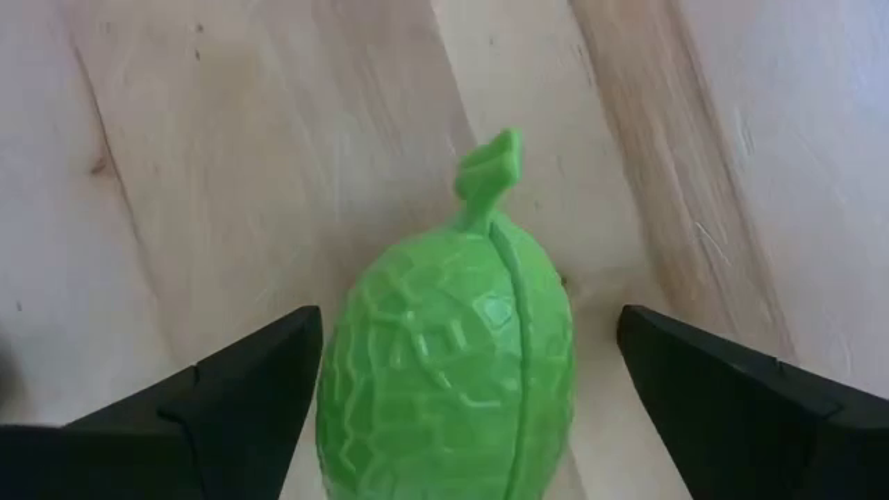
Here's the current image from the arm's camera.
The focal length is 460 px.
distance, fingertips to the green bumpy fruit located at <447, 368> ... 31 mm
